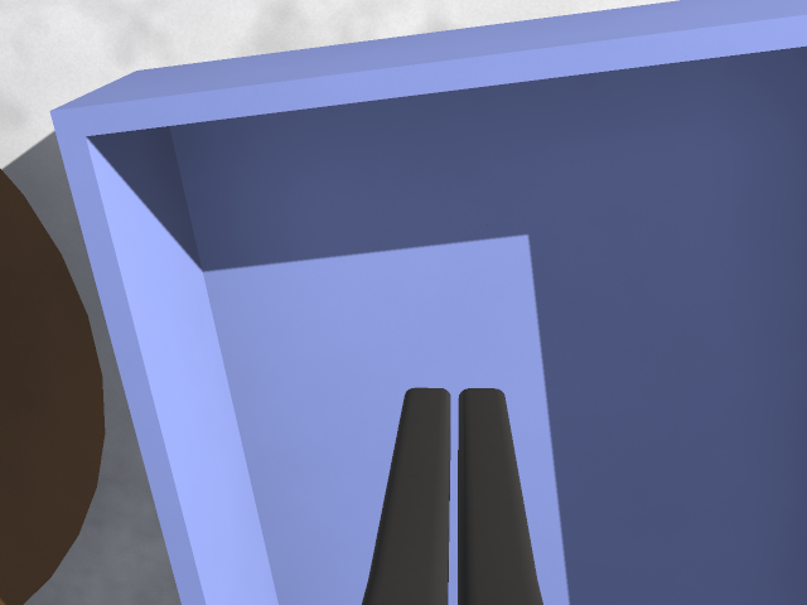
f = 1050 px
* **the bin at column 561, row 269 horizontal side vs hand:** Right
* **left or right from the jaws to the spot at column 528, row 474:** Right
* **the bin approach-axis distance ahead of gripper:** 17.3cm
* **the spot at column 735, row 425 left/right of gripper:** Right
* **Tool tip up/down in camera frame to the spot at column 735, row 425:** Down
* **forward distance from fingertips along the tool axis to the spot at column 551, row 311:** 17.3cm
